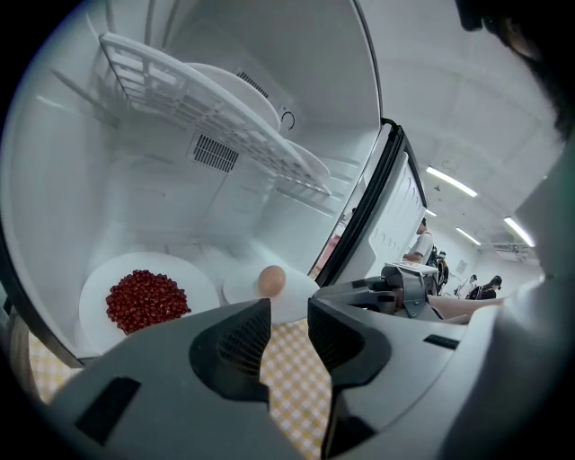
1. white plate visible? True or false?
True
